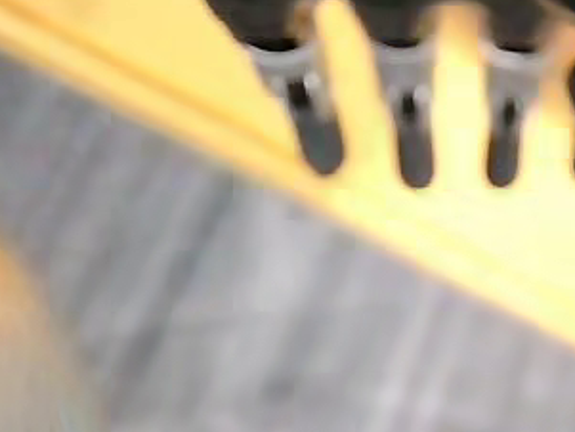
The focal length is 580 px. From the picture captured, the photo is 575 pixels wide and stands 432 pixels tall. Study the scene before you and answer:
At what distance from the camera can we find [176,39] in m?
0.347

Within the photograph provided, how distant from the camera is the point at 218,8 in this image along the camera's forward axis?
12.0 centimetres

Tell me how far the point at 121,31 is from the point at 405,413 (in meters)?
0.423

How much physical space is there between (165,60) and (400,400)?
0.392 m

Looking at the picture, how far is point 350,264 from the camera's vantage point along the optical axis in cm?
57.4

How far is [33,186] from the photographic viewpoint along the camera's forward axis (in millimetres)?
514

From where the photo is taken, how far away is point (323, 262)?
0.567 meters

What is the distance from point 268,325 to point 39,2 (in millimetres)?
309

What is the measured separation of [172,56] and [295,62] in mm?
205

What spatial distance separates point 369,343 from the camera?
0.569 metres

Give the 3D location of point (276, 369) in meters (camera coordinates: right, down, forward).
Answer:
(-0.011, 0.144, 0.545)

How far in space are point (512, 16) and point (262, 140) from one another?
25.0 centimetres

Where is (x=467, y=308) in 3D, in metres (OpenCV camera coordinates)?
(0.193, 0.099, 0.599)

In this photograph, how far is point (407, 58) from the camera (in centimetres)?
16.4

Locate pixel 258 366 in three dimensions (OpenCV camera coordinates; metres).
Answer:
(-0.026, 0.139, 0.543)

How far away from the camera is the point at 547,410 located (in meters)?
0.610

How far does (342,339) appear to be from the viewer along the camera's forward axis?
563 mm

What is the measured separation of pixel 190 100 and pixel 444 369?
390 millimetres
